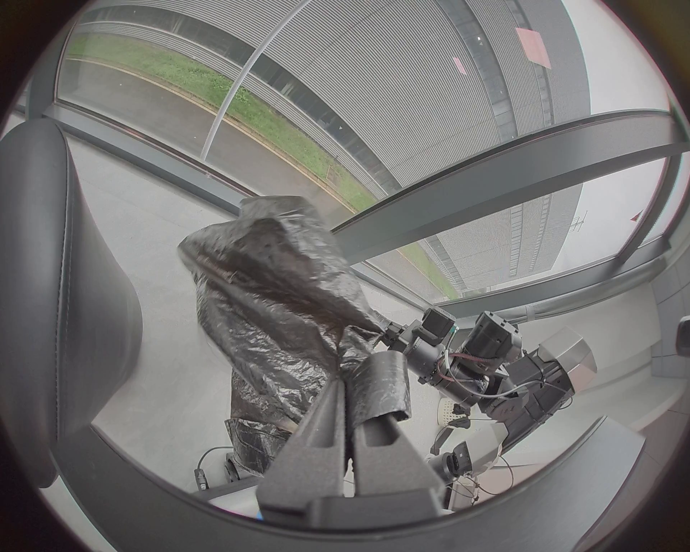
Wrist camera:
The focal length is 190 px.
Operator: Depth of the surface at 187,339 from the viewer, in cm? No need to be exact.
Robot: About 39 cm from the camera.
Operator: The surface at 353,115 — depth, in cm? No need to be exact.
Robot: 37 cm, roughly.
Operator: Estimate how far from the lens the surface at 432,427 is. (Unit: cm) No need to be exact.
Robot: About 140 cm.
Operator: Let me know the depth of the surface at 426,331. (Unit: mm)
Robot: Somewhere near 228 mm.
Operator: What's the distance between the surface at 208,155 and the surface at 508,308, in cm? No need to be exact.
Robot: About 221 cm, straight-line.
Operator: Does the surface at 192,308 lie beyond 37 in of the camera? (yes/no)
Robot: no
